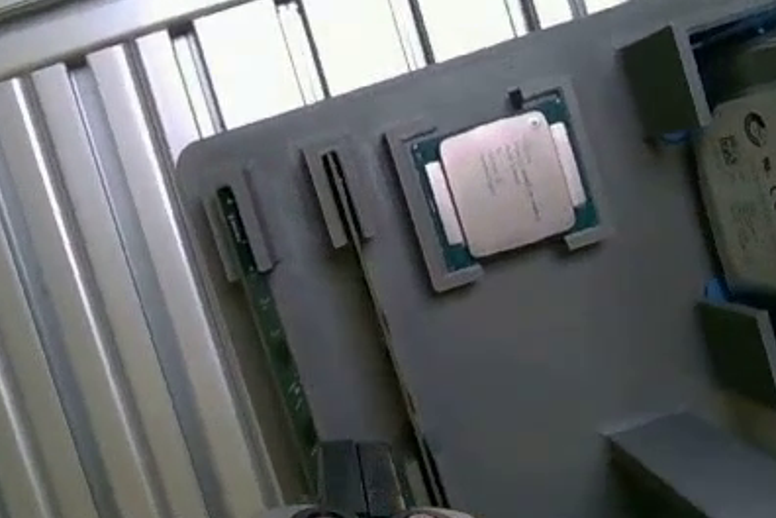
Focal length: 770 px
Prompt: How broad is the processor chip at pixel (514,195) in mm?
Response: To grasp the processor chip at pixel (514,195), the gripper must open about 39 mm.

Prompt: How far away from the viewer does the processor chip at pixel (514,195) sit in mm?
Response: The estimated depth of the processor chip at pixel (514,195) from the camera is 259 mm.

